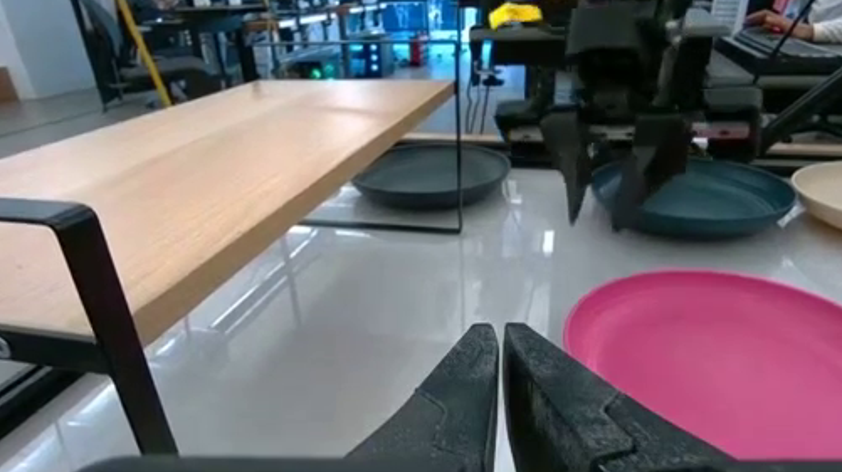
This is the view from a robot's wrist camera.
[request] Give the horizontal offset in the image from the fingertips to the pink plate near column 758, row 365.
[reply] 182 millimeters right or so.
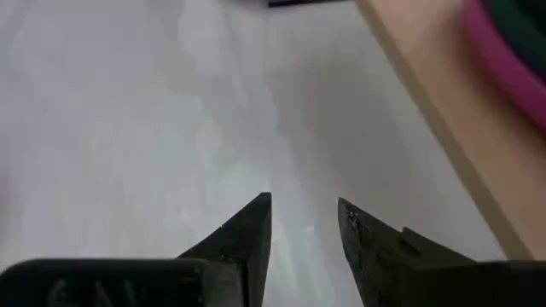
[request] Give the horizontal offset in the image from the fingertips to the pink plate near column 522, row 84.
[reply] 102 millimeters right or so.
